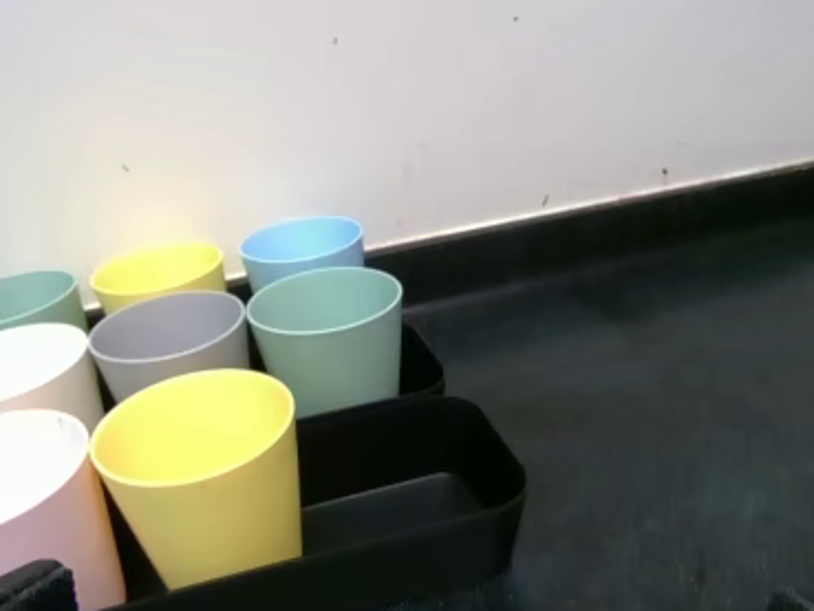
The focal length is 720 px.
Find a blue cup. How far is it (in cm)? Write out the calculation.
Pixel: (301, 239)
Edge pixels: (242, 262), (363, 234)
Apparent size = √((363 - 242)² + (262 - 234)²) = 124 px
Physical size ≈ 7.4 cm
Depth = focal length · physical size / apparent size = 720 · 7.4 / 124 = 43.0 cm
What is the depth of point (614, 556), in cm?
30.1
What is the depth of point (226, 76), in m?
0.42
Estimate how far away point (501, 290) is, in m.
0.52
